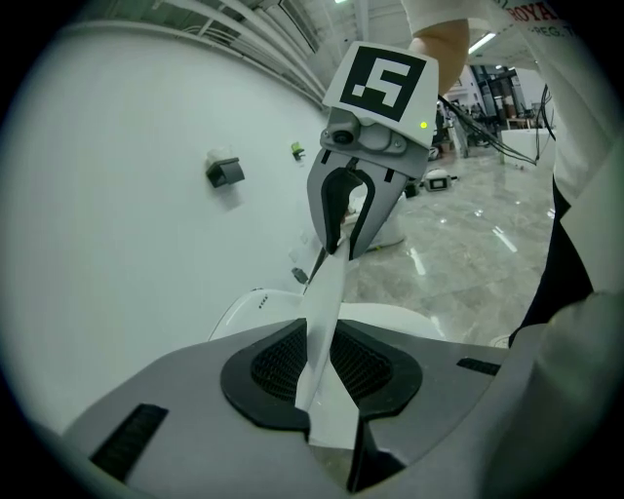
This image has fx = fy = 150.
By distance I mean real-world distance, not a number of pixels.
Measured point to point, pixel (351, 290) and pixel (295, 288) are 40.3 cm apart.
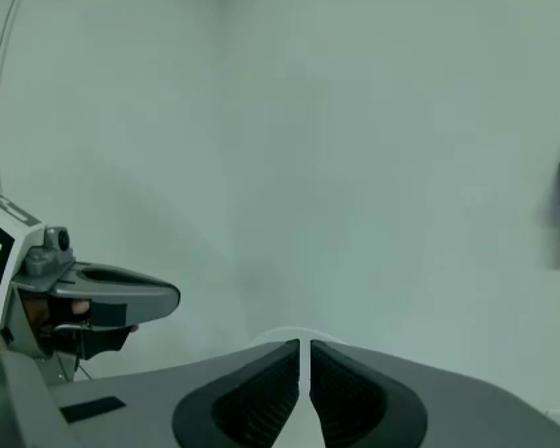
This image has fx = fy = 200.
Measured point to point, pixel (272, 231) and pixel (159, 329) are 48.6 cm apart.
